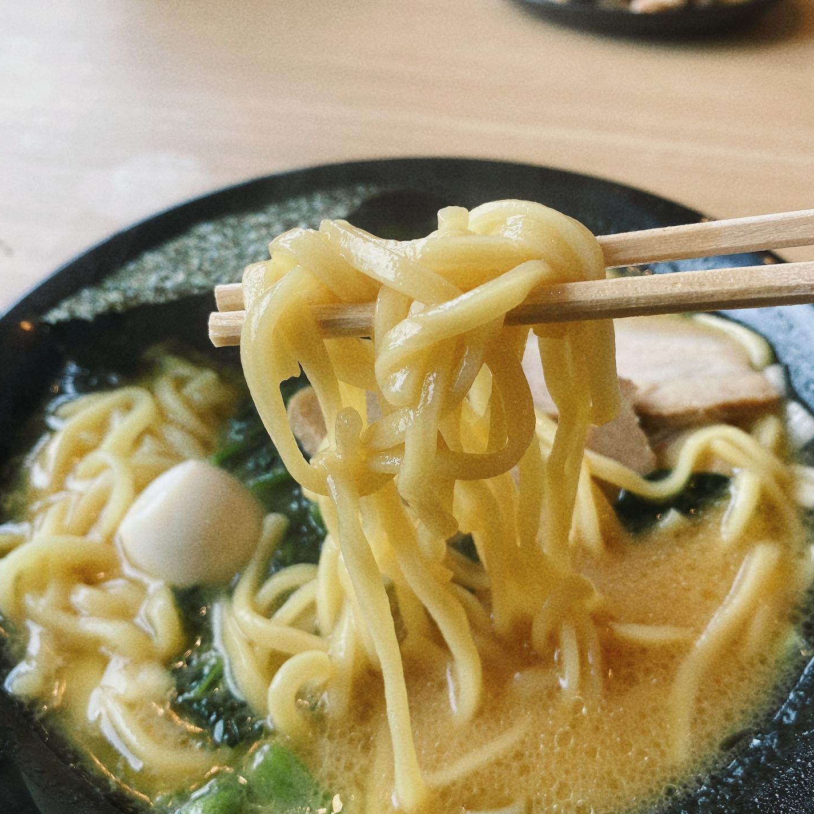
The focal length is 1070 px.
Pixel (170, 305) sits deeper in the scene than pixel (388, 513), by 8 centimeters.
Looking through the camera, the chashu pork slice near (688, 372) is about 27 centimeters away.
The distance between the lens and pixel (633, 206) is 27 centimeters.
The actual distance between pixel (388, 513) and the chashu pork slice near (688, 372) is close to 10 centimeters.
